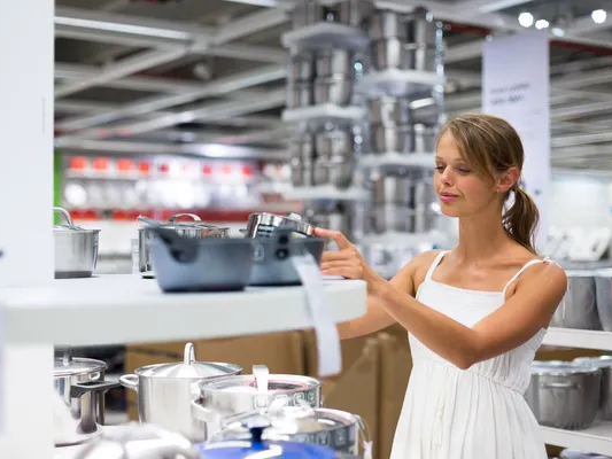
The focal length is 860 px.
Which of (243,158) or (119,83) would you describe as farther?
(243,158)

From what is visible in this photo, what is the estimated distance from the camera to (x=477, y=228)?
2382 mm

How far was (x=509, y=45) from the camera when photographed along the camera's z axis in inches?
272

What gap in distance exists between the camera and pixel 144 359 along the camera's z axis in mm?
5255

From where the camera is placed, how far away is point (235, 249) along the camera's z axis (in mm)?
1214

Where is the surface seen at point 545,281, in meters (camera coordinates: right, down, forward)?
(0.63, 0.14, 2.25)

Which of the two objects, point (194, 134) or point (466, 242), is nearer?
point (466, 242)

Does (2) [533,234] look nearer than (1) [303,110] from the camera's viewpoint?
Yes

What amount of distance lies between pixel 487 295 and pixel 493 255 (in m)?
0.13

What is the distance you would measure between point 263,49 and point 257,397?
7.29m

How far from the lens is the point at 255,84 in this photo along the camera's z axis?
35.9 feet

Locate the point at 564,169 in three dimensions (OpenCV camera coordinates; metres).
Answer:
(7.00, -1.63, 23.33)

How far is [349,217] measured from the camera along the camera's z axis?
6.23m

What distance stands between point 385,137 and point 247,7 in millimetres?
2154

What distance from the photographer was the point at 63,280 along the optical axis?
1.65 metres

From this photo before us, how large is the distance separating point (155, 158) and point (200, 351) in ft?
39.7

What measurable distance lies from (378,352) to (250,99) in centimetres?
741

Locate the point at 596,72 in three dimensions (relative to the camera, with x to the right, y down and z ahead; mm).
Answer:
(3082, -1663, 9140)

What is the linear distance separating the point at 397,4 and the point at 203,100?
241 inches

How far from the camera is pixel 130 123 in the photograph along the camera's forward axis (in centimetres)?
1421

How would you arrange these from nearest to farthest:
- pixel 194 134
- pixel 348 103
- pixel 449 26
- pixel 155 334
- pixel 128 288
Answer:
pixel 155 334, pixel 128 288, pixel 348 103, pixel 449 26, pixel 194 134

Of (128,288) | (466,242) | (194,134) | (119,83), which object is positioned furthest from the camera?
(194,134)

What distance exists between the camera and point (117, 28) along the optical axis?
7.20 metres
